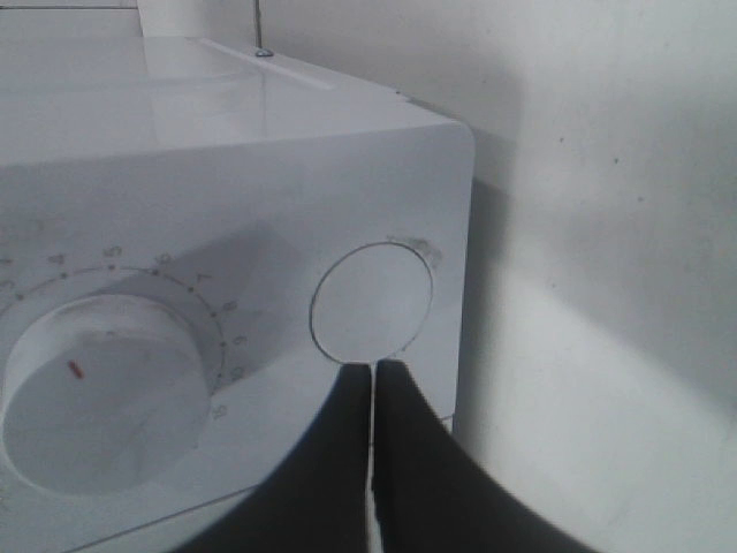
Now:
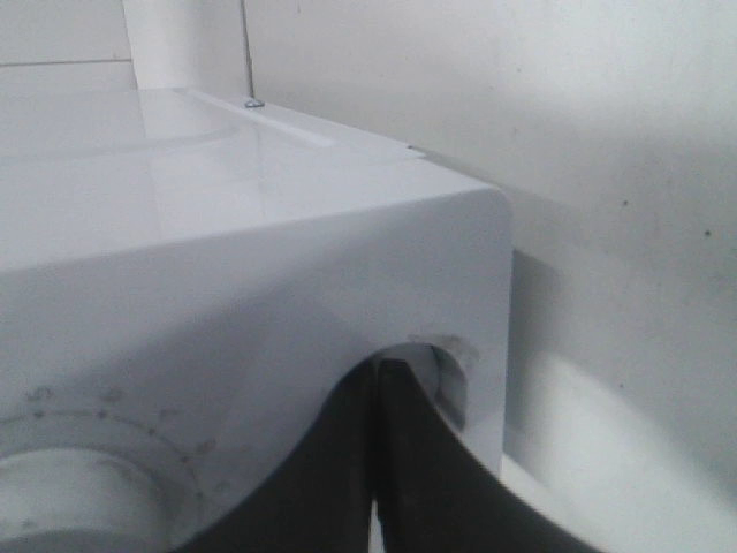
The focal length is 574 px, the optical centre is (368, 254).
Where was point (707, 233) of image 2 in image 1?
[616, 161]
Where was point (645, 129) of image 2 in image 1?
[577, 80]
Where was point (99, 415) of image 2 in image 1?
[153, 272]
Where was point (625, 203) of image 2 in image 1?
[562, 140]
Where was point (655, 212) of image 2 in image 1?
[581, 146]
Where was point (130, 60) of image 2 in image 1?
[136, 8]
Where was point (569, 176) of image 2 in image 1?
[523, 119]
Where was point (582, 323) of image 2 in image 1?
[527, 239]
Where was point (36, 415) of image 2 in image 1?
[109, 267]
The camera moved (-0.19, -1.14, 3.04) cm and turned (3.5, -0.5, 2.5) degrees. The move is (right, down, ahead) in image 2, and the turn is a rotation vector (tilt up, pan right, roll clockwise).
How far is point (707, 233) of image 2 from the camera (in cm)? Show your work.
In image 1: (616, 161)
Lens distortion: small
With the camera's turn undone = (616, 161) rotated by (-3.5, 0.5, -2.5) degrees = (616, 186)
Disparity in x = 616 - 707 = -91 px
Pixels from centre = 616 - 368 = 248 px
Depth = (focal length × move right - pixels from centre × move ahead) / disparity = (574 × (-0.19) - 248 × 3.04) / (-91) = (-109.06 - 753.92) / (-91) = -862.98 / (-91) = 9.5 cm
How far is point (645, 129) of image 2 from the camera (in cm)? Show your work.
In image 1: (577, 80)
Lens distortion: small
With the camera's turn undone = (577, 80) rotated by (-3.5, 0.5, -2.5) degrees = (572, 108)
Disparity in x = 572 - 645 = -73 px
Pixels from centre = 572 - 368 = 204 px
Depth = (focal length × move right - pixels from centre × move ahead) / disparity = (574 × (-0.19) - 204 × 3.04) / (-73) = (-109.06 - 620.16) / (-73) = -729.22 / (-73) = 10.0 cm
